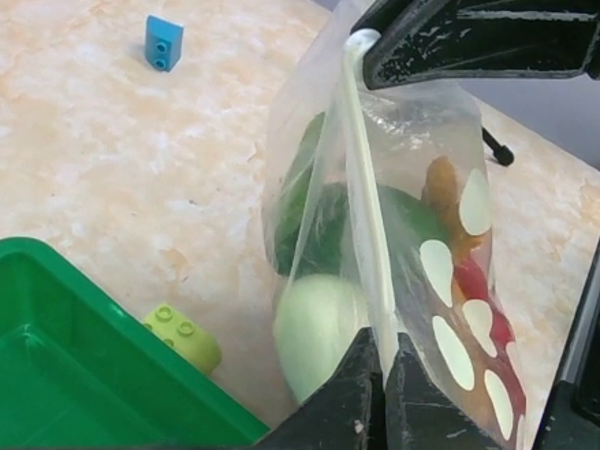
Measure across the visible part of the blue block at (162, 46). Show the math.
True span ≈ 4.2 cm
Endpoints: (161, 70), (165, 21)
Apparent span = √((165 − 161)² + (70 − 21)²) = 49 px
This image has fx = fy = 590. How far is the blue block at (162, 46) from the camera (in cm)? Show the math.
Distance = focal length × true span / apparent span = 590 × 4.2 / 49 = 50.6 cm
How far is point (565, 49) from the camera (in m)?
0.209
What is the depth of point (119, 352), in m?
0.302
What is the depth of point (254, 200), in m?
0.468
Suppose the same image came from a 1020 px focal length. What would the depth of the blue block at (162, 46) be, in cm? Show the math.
Distance = focal length × true span / apparent span = 1020 × 4.2 / 49 = 87.4 cm
